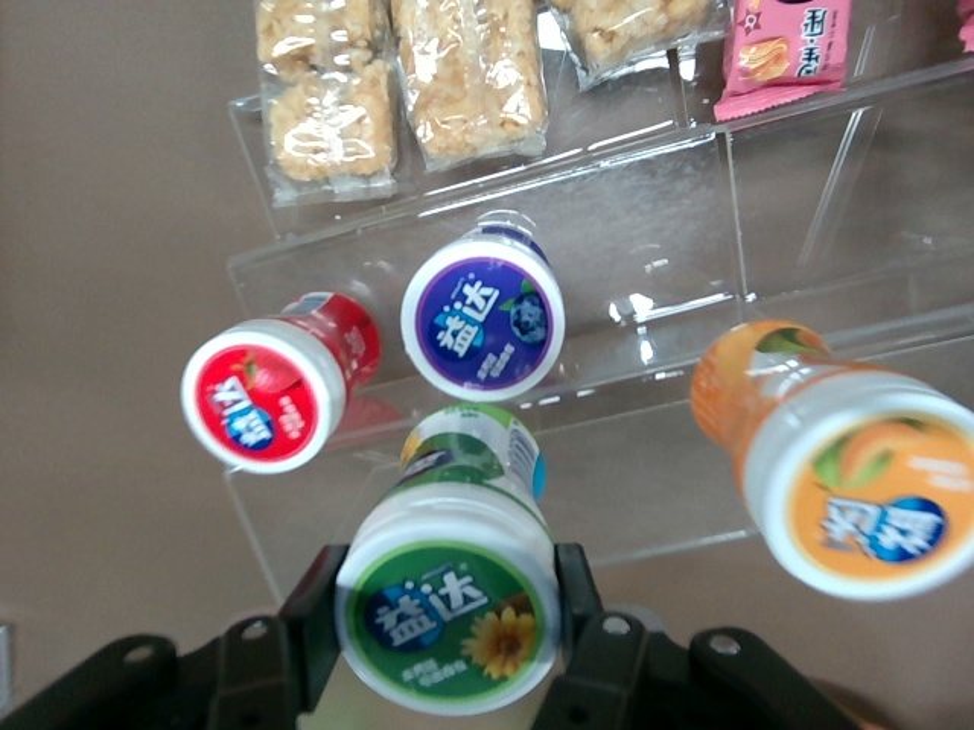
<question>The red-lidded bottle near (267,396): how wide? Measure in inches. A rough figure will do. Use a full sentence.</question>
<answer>In reality, the red-lidded bottle near (267,396) is 2 inches wide.</answer>
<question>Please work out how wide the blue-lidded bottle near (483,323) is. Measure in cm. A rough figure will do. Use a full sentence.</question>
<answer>To grasp the blue-lidded bottle near (483,323), the gripper must open about 6 centimeters.</answer>
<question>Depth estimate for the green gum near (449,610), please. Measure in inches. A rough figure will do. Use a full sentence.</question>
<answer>The camera sees the green gum near (449,610) at a depth of 5 inches.</answer>
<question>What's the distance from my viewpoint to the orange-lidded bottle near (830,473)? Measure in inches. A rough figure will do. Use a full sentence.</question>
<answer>The distance from the camera to the orange-lidded bottle near (830,473) is 5 inches.</answer>
